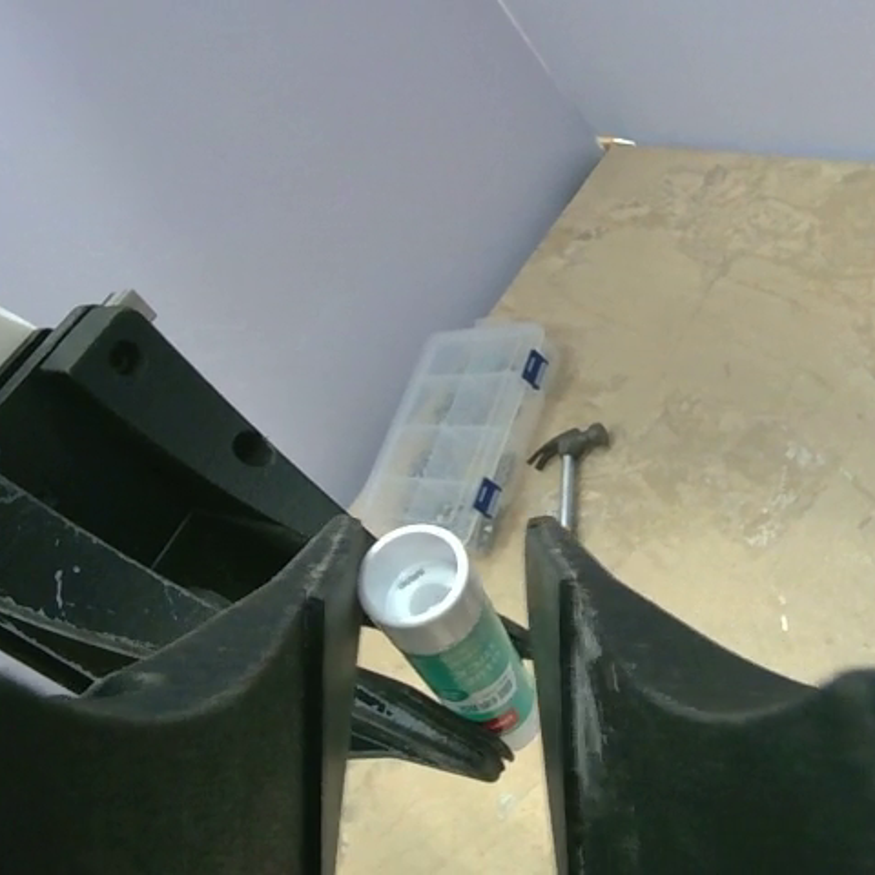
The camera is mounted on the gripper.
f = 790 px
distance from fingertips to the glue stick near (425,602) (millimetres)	16
